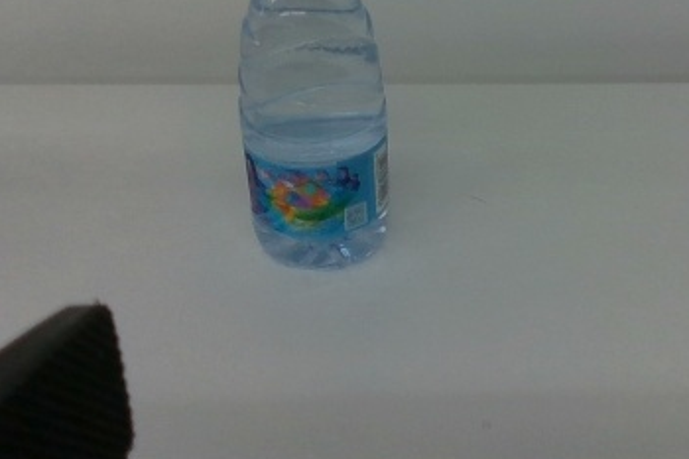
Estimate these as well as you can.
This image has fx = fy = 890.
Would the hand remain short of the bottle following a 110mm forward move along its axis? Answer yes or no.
yes

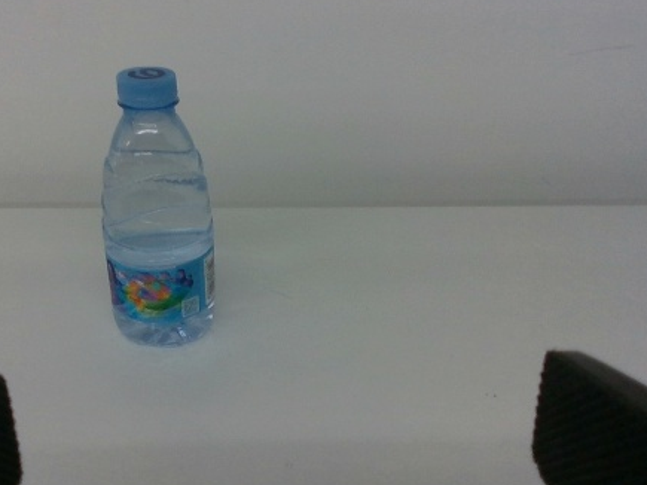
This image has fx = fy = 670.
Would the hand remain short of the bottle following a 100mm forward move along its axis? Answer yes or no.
yes

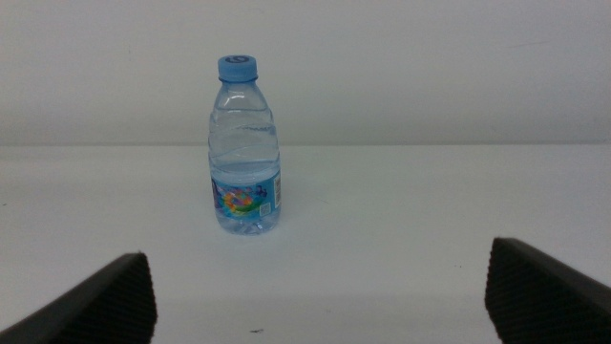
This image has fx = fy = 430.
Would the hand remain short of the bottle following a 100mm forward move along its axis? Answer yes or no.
yes

